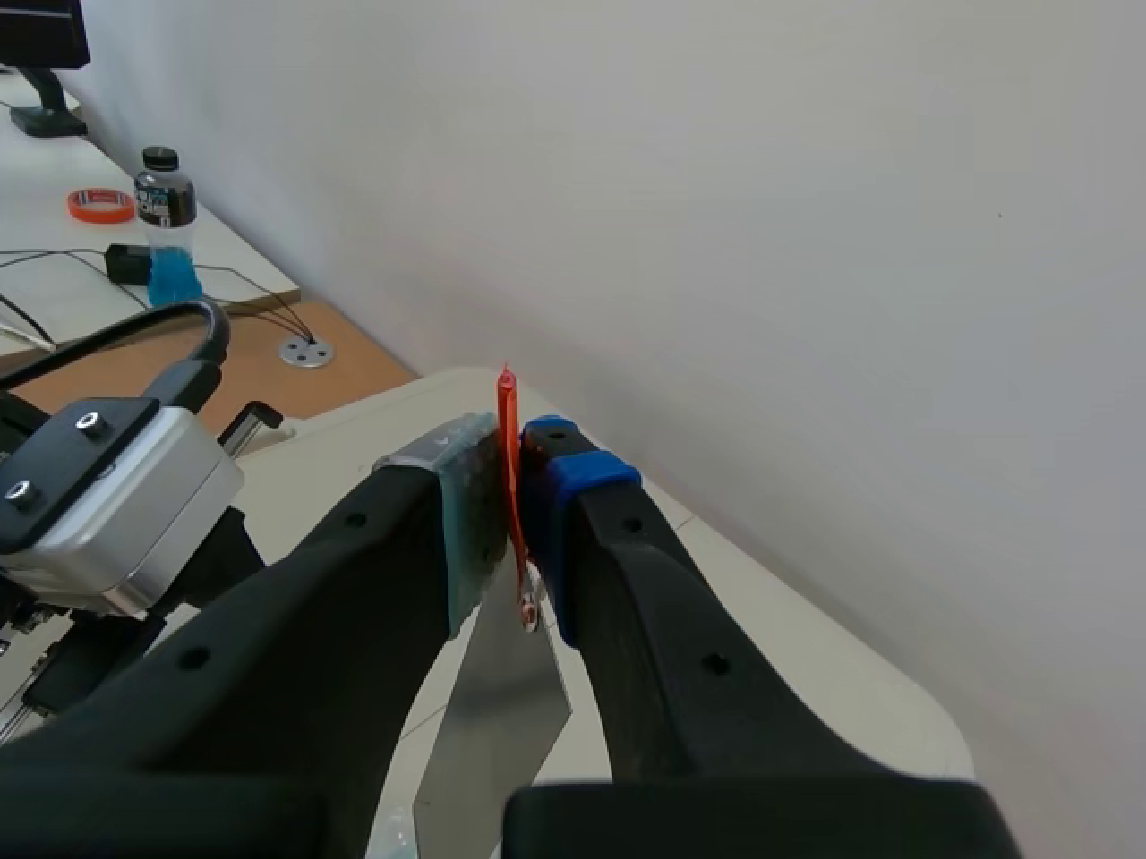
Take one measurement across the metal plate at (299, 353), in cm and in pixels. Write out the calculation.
Actual size ≈ 7.5 cm
Opposite edges: (279, 349), (332, 357)
Size in pixels = √((332 - 279)² + (357 - 349)²) = 54 px
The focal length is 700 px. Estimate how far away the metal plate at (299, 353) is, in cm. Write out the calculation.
Distance = focal length × actual size / size in pixels = 700 × 7.5 / 54 = 97.2 cm
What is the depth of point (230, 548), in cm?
23.3
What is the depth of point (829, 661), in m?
0.536
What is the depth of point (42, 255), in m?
1.009
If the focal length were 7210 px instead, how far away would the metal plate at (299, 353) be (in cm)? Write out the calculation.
Distance = focal length × actual size / size in pixels = 7210 × 7.5 / 54 = 1001.4 cm
